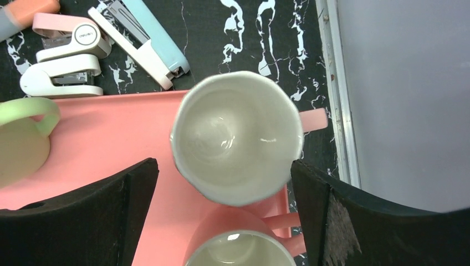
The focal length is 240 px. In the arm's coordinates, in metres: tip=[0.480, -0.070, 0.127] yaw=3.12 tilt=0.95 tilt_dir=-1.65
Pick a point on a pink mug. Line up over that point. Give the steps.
Pink mug: at (247, 247)
Going straight down, the gripper lands at: (221, 163)
Gap right in the image: about 0.029 m
Gap up in the image: about -0.091 m
Image right, in the arm's axes = (cos(yaw), sin(yaw)) = (cos(3.12), sin(3.12)) = (-1.000, 0.022)
Image up, in the arm's axes = (-sin(yaw), cos(yaw)) = (-0.022, -1.000)
Move = gap right * image right + gap up * image up = 0.029 * (-1.000, 0.022) + (-0.091) * (-0.022, -1.000) = (-0.027, 0.092) m
Goal = tip + move = (0.480, -0.070) + (-0.027, 0.092) = (0.453, 0.022) m
Distance to move = sqrt((-0.027)^2 + 0.092^2) = 0.096 m
Already lined up (within 0.02 m)? 0.096 >= 0.02, so no
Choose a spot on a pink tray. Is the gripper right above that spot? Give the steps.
Pink tray: at (111, 132)
Going straight down, the gripper lands at: (221, 163)
Gap right in the image: about -0.111 m
Gap up in the image: about 0.029 m
Image right, in the arm's axes = (cos(yaw), sin(yaw)) = (cos(3.12), sin(3.12)) = (-1.000, 0.022)
Image up, in the arm's axes = (-sin(yaw), cos(yaw)) = (-0.022, -1.000)
Move = gap right * image right + gap up * image up = -0.111 * (-1.000, 0.022) + 0.029 * (-0.022, -1.000) = (0.110, -0.031) m
Goal = tip + move = (0.480, -0.070) + (0.110, -0.031) = (0.590, -0.101) m
Distance to move = sqrt(0.110^2 + (-0.031)^2) = 0.114 m
Lined up (within 0.02 m)? 0.114 >= 0.02, so no
